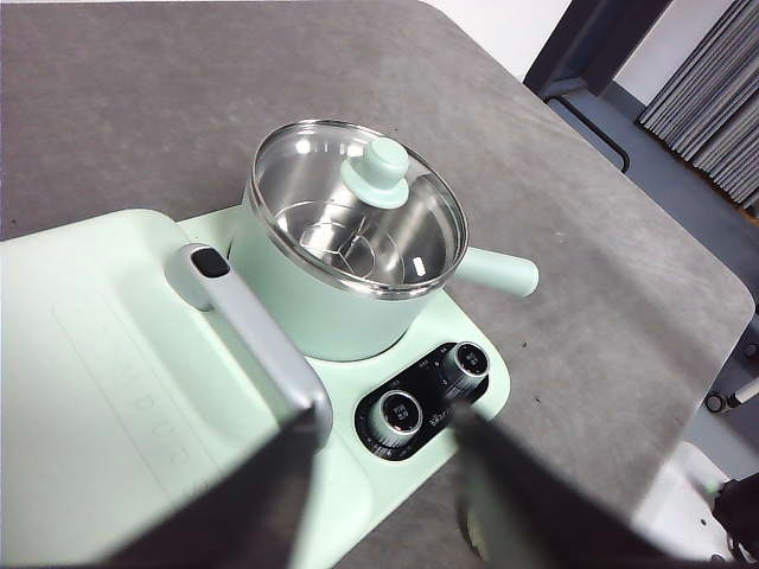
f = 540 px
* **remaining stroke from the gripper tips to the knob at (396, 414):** 19.8 cm
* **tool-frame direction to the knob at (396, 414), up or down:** down
